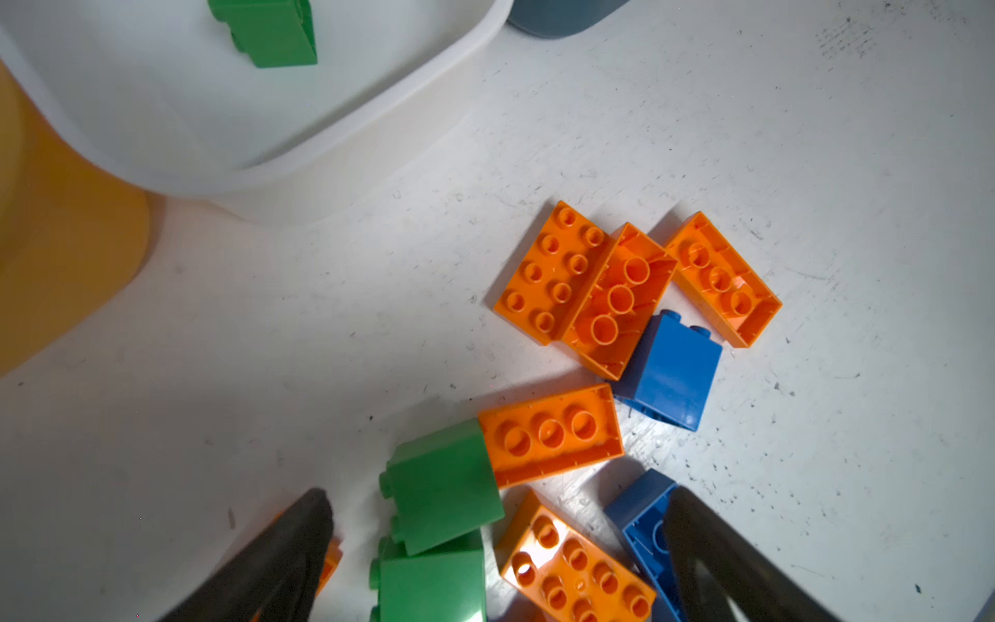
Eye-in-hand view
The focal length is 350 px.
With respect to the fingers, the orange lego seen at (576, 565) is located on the right.
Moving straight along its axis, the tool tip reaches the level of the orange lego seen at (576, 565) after 2.3 cm.
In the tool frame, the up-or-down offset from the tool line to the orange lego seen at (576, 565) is 6.9 cm down.
